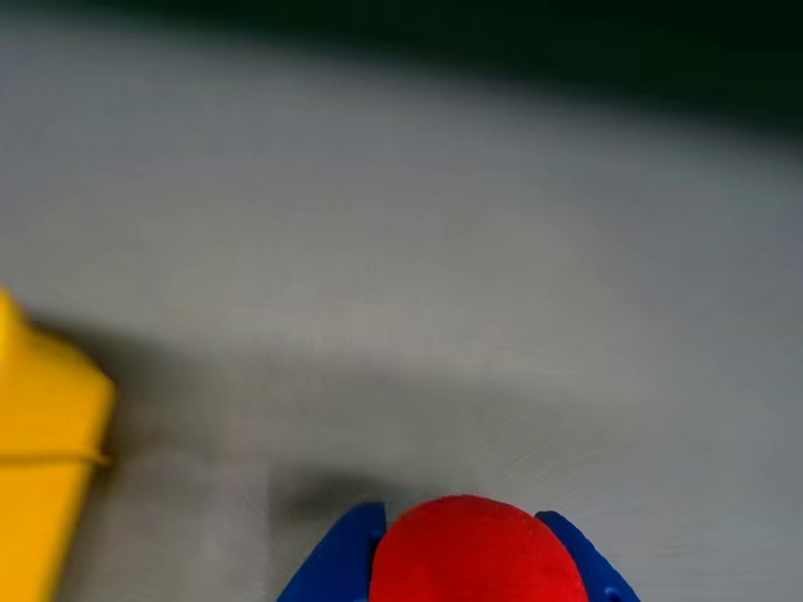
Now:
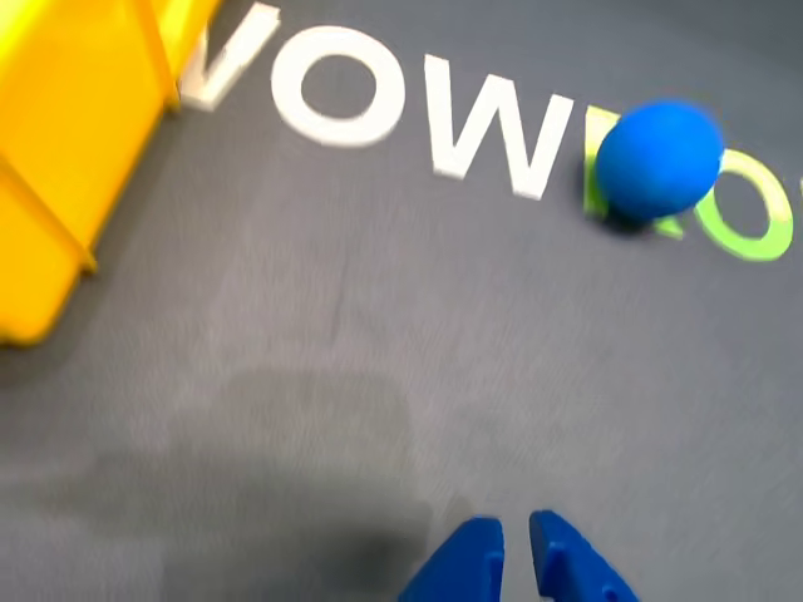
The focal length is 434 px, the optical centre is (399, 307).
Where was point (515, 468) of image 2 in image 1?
out of view
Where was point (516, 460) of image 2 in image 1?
out of view
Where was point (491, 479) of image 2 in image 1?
out of view
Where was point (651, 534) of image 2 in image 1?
out of view
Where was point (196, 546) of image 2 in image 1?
out of view
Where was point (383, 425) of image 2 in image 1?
out of view
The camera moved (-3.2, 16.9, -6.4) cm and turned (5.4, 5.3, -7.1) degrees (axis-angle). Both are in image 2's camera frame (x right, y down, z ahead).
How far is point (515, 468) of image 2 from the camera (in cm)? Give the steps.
Match in image 1: out of view, so can't triangulate
Estimated depth ≈ 13.0 cm
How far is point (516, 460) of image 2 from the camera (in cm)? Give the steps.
Match in image 1: out of view, so can't triangulate
Estimated depth ≈ 13.1 cm
